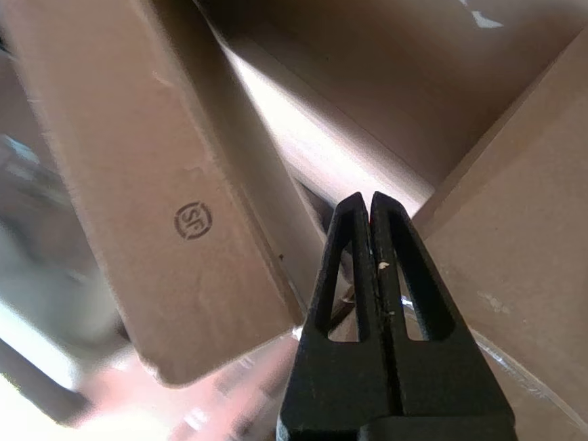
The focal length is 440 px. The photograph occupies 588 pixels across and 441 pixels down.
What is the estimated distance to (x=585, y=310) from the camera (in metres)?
0.130

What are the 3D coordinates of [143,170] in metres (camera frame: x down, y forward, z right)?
(-0.016, 0.141, -0.047)

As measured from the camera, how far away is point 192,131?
0.140m

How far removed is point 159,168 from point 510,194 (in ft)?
0.370

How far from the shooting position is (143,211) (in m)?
0.138

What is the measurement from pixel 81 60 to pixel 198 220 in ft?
0.221

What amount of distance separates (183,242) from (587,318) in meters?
0.128

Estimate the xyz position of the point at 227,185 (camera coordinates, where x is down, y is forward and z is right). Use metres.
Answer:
(-0.010, 0.135, -0.020)

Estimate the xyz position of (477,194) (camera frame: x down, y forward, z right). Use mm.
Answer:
(-8, 138, 60)

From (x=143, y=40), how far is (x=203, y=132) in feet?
0.125

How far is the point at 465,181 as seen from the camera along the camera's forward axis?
5.49 inches

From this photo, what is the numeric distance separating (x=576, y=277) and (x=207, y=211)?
0.119 m

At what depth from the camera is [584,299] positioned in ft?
0.429

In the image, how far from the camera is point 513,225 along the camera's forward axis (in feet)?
0.445

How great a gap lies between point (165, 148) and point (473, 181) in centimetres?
10.0

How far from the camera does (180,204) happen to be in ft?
0.450

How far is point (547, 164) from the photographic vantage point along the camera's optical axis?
13.5 cm

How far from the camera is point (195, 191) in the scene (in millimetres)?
137
